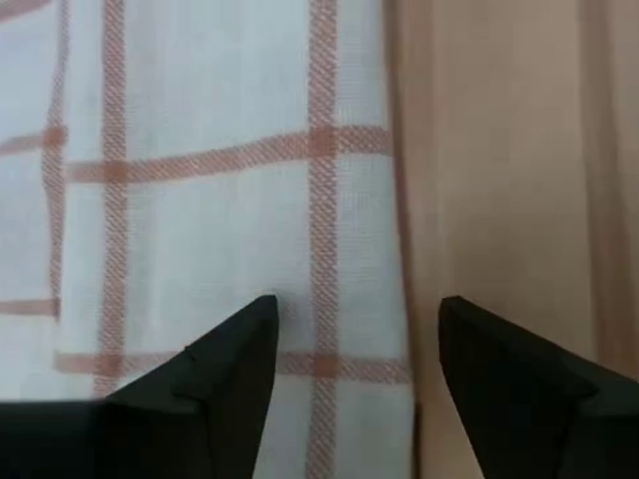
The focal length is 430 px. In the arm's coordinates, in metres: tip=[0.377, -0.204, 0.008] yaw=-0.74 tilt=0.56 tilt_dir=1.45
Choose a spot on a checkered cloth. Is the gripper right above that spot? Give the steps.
Checkered cloth: at (141, 165)
Where the gripper would land: (361, 319)
Gap right in the picture: about -0.065 m
Gap up in the picture: about 0.044 m
Picture right, in the arm's axes = (cos(yaw), sin(yaw)) = (cos(-0.74), sin(-0.74)) = (0.738, -0.674)
Picture up, in the arm's axes = (-sin(yaw), cos(yaw)) = (0.674, 0.738)
Move = gap right * picture right + gap up * picture up = -0.065 * (0.738, -0.674) + 0.044 * (0.674, 0.738) = (-0.018, 0.076) m
Goal = tip + move = (0.377, -0.204) + (-0.018, 0.076) = (0.359, -0.128) m
Distance to move = sqrt((-0.018)^2 + 0.076^2) = 0.078 m
Lined up (within 0.02 m)? 0.078 >= 0.02, so no
